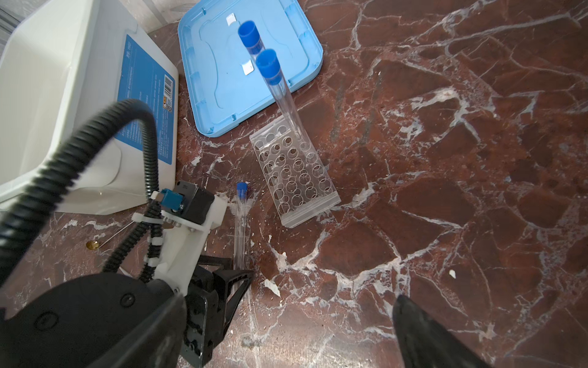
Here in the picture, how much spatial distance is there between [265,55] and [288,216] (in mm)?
161

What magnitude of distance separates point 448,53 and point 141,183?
18.21 inches

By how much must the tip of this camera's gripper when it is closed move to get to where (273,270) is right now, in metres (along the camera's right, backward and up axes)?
(-0.016, -0.183, -0.056)

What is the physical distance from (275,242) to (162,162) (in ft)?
0.761

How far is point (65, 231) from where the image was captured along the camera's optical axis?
0.458m

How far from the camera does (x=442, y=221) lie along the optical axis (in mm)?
227

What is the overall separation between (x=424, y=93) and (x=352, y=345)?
297 millimetres

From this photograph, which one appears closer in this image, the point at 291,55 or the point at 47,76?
the point at 291,55

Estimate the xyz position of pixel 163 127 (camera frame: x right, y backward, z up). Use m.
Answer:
(-0.219, -0.368, 0.097)

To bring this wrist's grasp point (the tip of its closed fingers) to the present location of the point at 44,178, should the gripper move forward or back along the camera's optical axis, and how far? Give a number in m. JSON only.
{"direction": "back", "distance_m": 0.034}

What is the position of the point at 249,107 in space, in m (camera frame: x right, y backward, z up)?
(-0.064, -0.357, 0.125)

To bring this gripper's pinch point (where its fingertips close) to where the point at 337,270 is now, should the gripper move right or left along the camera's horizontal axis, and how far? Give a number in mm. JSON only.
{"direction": "right", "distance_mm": 63}

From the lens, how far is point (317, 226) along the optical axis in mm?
272

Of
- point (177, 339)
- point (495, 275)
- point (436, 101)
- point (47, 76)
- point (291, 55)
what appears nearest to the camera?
point (177, 339)

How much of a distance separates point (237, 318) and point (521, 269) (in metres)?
0.314

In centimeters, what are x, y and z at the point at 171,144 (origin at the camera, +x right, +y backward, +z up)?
(-21.0, -37.8, 6.9)

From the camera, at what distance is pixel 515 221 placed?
206 millimetres

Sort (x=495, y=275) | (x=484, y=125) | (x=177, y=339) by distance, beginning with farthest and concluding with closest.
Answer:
(x=484, y=125), (x=495, y=275), (x=177, y=339)

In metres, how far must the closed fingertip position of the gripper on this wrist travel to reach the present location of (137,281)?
0.082

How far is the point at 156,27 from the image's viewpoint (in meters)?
0.576

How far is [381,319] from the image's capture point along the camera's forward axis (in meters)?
0.223

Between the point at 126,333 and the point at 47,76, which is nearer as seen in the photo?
the point at 126,333

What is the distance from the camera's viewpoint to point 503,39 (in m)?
0.252

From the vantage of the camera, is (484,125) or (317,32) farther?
(317,32)

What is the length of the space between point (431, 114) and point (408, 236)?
0.145m

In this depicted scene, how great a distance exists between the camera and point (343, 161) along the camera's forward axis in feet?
0.923

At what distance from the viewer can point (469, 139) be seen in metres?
0.238
